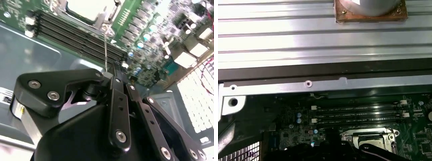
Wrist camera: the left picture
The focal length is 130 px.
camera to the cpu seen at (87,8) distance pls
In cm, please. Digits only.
16.5
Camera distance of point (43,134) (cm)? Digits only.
6.1
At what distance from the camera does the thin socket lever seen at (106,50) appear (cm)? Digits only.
20.6
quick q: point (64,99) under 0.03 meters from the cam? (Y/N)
N
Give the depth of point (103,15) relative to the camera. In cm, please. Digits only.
17.1
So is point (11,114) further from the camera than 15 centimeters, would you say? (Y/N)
N
